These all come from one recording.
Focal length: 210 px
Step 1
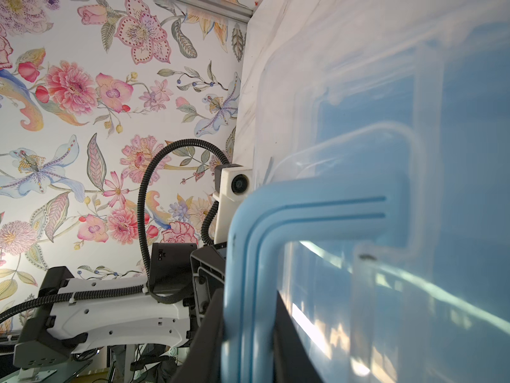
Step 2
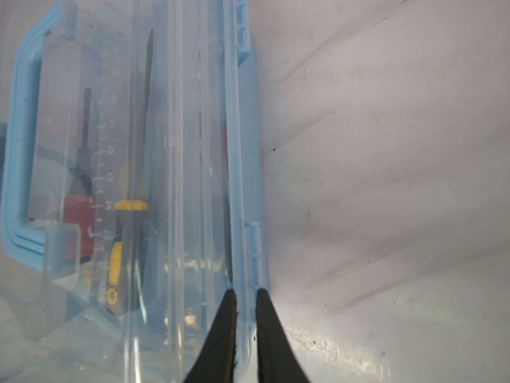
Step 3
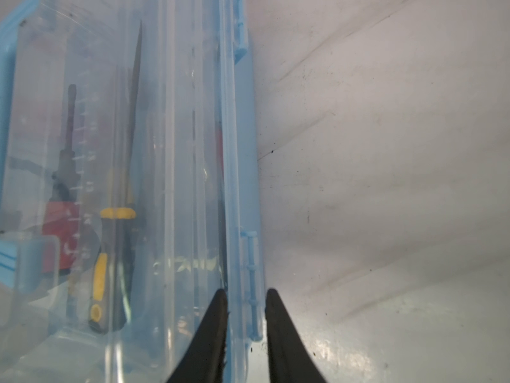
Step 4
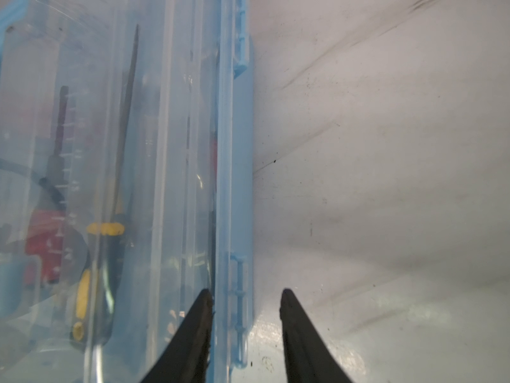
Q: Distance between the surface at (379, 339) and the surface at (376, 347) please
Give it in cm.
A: 0.5 centimetres
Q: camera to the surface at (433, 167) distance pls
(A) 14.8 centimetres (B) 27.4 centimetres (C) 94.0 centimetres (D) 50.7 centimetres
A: A
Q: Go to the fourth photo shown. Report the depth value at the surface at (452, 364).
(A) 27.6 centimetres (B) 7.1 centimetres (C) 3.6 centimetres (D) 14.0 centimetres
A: D
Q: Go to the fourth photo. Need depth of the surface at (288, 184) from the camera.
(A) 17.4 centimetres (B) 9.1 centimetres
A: A
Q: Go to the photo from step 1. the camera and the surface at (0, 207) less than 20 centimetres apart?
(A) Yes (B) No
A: B
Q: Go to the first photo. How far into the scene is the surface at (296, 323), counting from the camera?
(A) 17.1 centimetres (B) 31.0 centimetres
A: B
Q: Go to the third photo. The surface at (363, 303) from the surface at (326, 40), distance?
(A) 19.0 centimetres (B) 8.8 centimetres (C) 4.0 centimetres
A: A
